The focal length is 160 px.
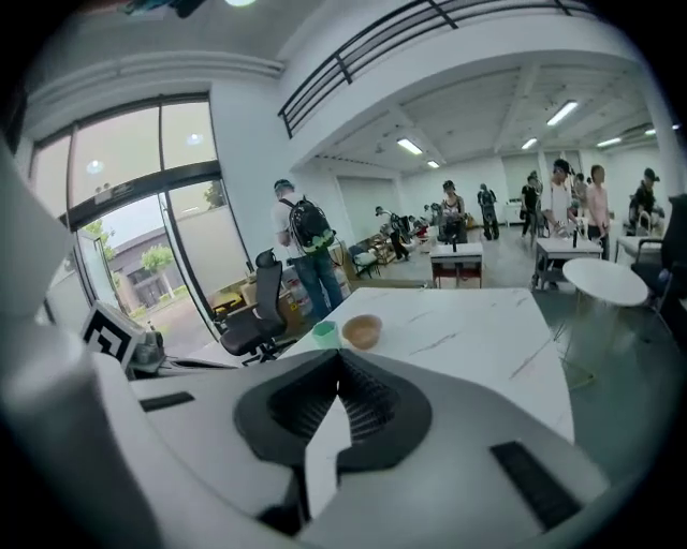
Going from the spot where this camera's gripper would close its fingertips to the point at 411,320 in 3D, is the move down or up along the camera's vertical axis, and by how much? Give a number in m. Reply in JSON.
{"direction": "down", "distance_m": 0.104}

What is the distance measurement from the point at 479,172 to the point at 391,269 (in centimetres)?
460.5

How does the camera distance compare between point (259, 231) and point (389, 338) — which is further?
point (259, 231)

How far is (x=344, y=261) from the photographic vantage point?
11.936ft

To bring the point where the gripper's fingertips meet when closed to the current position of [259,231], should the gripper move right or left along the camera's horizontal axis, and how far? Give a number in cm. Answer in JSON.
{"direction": "left", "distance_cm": 137.8}

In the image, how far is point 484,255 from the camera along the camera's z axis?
113.99 inches

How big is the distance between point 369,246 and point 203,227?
408.8cm

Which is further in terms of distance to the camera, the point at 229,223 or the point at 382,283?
the point at 382,283

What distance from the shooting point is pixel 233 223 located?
7.845 ft

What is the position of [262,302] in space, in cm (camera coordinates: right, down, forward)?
(-81.4, 33.7, 155.0)

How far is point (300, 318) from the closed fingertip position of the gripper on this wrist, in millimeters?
2141

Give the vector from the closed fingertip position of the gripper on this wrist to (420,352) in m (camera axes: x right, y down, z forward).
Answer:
(0.200, 0.149, 0.243)

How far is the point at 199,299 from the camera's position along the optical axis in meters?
2.002

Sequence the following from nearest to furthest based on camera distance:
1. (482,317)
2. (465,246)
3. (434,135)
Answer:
(482,317) < (465,246) < (434,135)

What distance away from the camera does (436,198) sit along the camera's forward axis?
508.7 cm

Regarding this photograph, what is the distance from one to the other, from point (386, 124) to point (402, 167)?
345.8 cm

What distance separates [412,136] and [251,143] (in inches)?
130.25

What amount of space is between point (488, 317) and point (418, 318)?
0.209 m

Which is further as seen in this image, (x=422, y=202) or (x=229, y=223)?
(x=422, y=202)

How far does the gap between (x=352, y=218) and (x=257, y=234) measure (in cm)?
256.9

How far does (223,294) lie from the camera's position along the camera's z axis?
7.514ft

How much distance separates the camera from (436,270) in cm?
193.6

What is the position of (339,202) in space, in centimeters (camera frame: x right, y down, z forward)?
(-4.8, -163.8, 371.1)

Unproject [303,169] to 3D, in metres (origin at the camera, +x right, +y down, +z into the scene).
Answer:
(-0.791, -2.067, 2.974)

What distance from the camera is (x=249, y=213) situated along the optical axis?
2.381 metres

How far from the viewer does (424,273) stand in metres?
3.091

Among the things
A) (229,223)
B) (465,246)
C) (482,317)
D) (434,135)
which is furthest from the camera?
(434,135)
